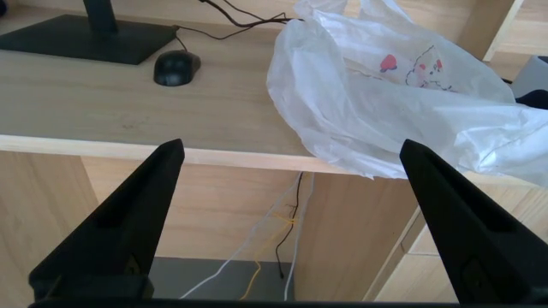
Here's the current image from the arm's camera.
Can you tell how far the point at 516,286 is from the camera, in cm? The range from the camera to the point at 516,286 is 6.6 centimetres.
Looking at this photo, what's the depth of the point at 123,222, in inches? The distance from the camera to the point at 123,222 is 3.2 inches.
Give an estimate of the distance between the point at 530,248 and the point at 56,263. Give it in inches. The point at 56,263 lies at a distance from the point at 530,248 of about 4.7 inches.
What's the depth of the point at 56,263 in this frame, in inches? The z-distance from the camera to the point at 56,263 is 2.6 inches.
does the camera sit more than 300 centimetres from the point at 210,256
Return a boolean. False
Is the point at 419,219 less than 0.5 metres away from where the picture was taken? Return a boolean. True
